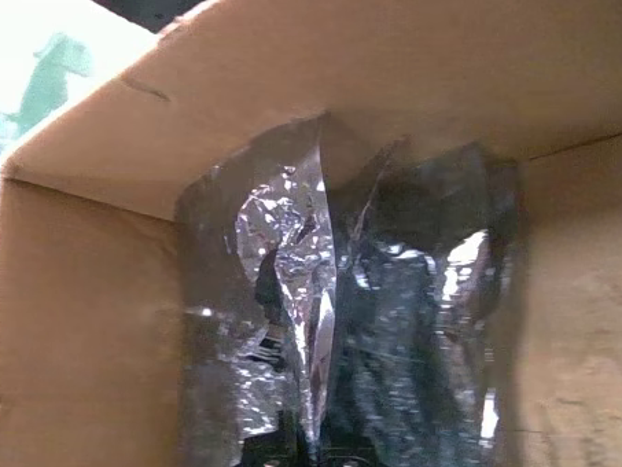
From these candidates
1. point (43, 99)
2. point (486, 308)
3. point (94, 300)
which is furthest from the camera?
point (43, 99)

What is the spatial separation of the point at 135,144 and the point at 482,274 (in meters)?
0.15

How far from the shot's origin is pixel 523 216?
236 millimetres

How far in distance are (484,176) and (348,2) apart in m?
0.11

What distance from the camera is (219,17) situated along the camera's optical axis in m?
0.15

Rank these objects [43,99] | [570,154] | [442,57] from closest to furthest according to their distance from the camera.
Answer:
1. [442,57]
2. [570,154]
3. [43,99]

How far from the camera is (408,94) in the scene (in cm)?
18.9

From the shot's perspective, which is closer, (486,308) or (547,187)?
(486,308)

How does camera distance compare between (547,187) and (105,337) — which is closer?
(547,187)

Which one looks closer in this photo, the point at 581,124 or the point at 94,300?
the point at 581,124

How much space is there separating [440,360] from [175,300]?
155 millimetres

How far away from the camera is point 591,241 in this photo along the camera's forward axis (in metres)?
0.22

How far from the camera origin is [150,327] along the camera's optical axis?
286mm

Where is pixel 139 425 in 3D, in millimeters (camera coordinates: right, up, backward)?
(-88, -98, -271)

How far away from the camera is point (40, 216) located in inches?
9.95

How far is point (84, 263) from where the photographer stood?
0.27 meters

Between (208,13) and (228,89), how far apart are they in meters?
0.04

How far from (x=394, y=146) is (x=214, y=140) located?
0.245 feet

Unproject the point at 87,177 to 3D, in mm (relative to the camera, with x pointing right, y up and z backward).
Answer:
(-107, 26, -251)

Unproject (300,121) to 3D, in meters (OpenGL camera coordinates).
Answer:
(-0.004, 0.042, -0.204)

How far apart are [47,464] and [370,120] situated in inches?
8.07

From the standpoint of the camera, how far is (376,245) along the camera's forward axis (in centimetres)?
24.3

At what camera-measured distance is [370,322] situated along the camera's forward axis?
233 millimetres
